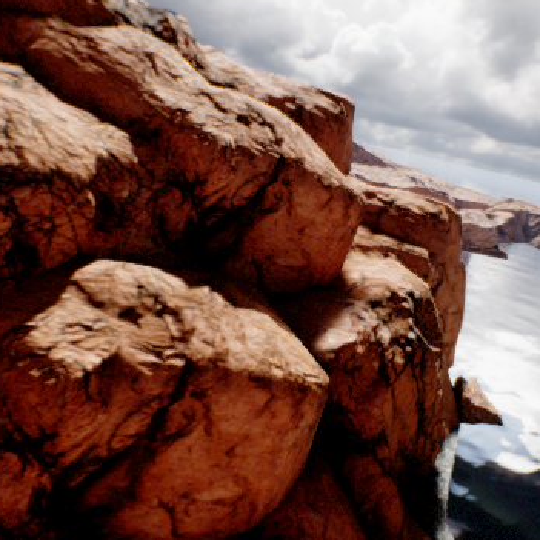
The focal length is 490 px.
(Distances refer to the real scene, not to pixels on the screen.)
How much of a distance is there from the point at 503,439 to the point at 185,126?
41717 mm

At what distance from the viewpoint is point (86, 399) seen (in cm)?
2048

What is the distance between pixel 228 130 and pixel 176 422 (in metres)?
17.6

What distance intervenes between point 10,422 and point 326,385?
15.0 metres

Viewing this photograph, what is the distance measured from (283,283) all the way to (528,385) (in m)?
41.0

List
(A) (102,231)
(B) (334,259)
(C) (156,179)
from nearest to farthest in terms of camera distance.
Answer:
(A) (102,231) → (C) (156,179) → (B) (334,259)

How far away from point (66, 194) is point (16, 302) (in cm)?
523

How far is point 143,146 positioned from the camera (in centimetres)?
2935

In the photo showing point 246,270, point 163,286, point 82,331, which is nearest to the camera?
point 82,331

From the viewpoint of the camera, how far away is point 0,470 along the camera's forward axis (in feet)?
65.6

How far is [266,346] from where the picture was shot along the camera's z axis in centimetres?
2618

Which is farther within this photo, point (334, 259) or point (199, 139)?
point (334, 259)

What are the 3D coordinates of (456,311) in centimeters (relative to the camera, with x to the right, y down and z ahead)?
(2234, 496, 5659)

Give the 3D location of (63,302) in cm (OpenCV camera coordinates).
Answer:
(-887, 143, 2263)

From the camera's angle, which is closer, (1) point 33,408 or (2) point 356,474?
(1) point 33,408

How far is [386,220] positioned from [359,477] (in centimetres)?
2921

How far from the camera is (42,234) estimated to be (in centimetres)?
2263

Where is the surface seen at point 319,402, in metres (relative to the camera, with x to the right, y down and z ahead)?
(2.77, 7.23, 26.59)

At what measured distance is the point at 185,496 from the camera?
2438cm

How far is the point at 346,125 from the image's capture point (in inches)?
1707

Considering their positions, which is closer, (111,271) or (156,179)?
(111,271)

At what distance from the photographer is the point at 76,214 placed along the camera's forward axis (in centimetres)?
2384

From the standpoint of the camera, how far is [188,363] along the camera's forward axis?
23.1 metres
